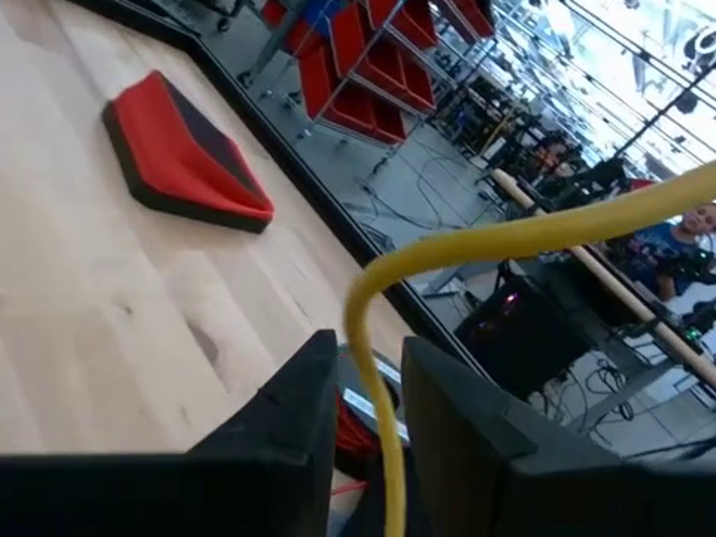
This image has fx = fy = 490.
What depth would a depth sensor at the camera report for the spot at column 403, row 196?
4.07 meters

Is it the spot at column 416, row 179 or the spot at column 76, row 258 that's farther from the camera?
the spot at column 416, row 179

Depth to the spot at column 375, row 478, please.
0.26 meters

